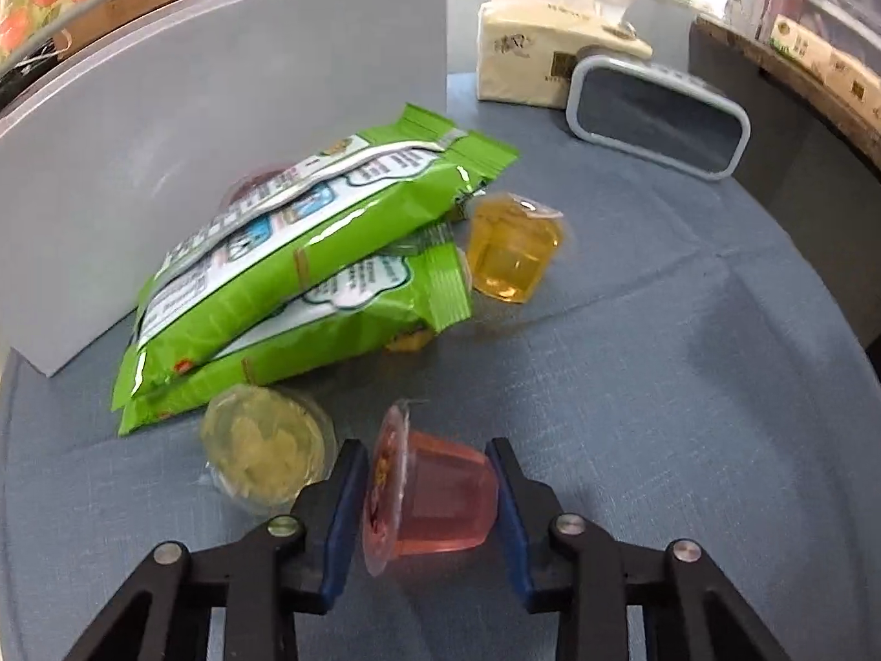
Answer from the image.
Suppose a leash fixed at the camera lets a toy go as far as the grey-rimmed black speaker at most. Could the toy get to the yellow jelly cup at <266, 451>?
yes
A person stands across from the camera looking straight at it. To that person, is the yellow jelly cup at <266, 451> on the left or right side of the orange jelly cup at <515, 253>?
right
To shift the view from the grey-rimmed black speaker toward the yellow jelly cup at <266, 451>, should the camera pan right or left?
left
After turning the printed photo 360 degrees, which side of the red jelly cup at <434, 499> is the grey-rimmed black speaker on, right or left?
right
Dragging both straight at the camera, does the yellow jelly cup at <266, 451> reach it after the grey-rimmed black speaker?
no
